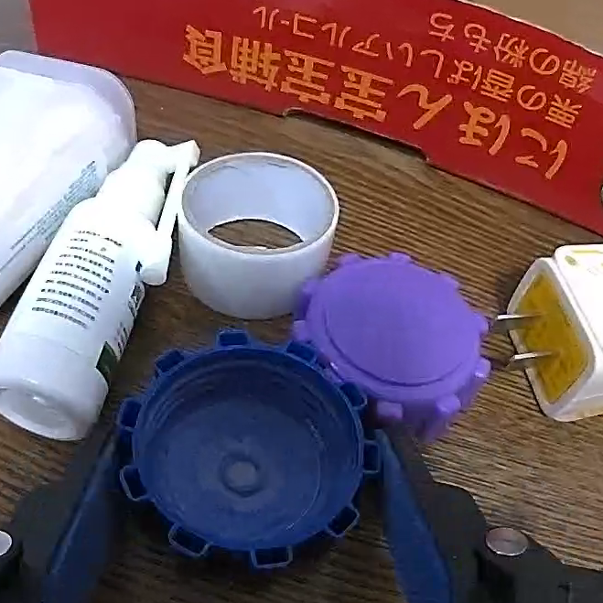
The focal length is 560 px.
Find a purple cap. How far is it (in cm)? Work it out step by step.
Pixel: (395, 334)
Opposite edges: (330, 269), (473, 399)
Size in the image = √((473 - 330)² + (399 - 269)²) = 193 px
Real size ≈ 4.9 cm
Depth = focal length × real size / size in the image = 560 × 4.9 / 193 = 14.2 cm
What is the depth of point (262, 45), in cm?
19.6
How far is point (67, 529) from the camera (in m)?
0.080
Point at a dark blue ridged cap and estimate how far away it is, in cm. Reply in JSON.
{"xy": [244, 463], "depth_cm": 11.9}
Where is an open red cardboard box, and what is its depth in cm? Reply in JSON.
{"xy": [349, 51], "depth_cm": 18.3}
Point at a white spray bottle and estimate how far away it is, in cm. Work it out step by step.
Pixel: (82, 298)
Opposite edges: (45, 254), (141, 301)
Size in the image = √((141 - 45)² + (301 - 254)²) = 107 px
Real size ≈ 2.6 cm
Depth = focal length × real size / size in the image = 560 × 2.6 / 107 = 13.6 cm
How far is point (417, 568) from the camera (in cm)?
8.3
